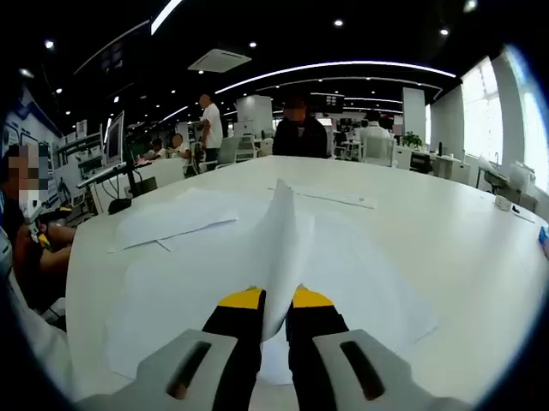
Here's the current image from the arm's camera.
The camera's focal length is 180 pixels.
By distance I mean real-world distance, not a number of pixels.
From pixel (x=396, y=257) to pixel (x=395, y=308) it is 3.7 inches.
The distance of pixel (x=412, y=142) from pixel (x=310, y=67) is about 107.6 inches.
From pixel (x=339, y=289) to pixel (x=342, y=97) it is 128.1 inches.
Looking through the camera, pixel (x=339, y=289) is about 6.9 inches away.
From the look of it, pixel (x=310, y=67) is 123.8 inches from the camera.
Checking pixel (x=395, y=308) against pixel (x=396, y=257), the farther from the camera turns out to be pixel (x=396, y=257).
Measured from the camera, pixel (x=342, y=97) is 98.6 inches away.
